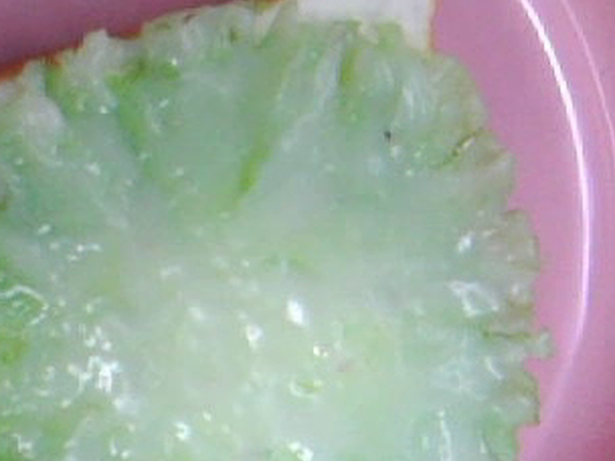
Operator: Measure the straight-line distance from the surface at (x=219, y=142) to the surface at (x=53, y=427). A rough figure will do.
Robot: 55 mm
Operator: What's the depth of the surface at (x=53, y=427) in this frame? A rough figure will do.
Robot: 164 mm
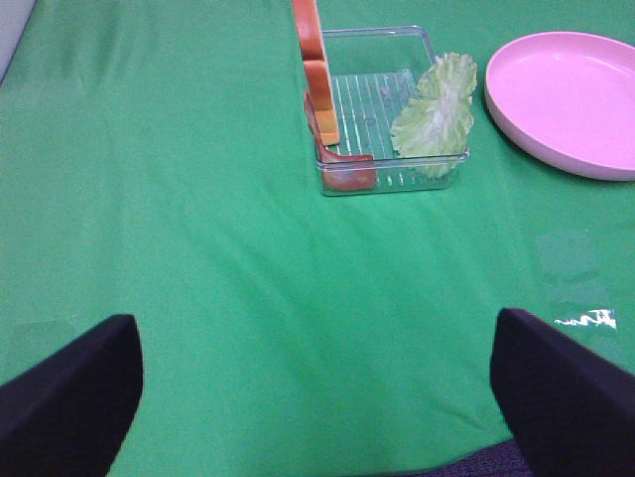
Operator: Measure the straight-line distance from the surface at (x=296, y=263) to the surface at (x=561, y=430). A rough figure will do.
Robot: 323 mm
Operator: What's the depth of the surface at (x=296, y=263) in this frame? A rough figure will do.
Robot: 410 mm
